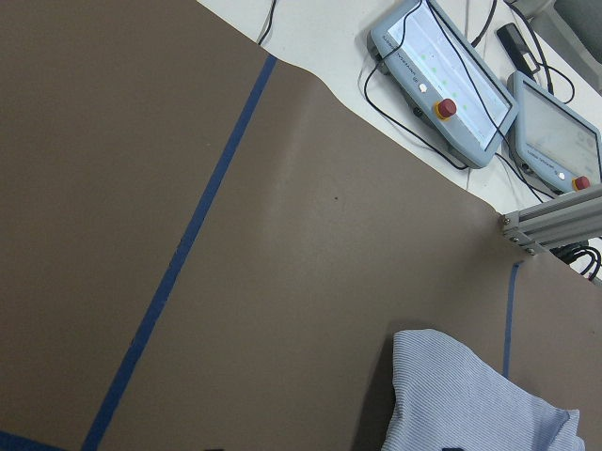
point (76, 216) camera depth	12.8 in.
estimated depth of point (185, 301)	13.7 in.
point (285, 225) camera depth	16.3 in.
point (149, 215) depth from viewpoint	13.8 in.
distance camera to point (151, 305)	13.1 in.
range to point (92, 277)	12.5 in.
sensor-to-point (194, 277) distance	14.0 in.
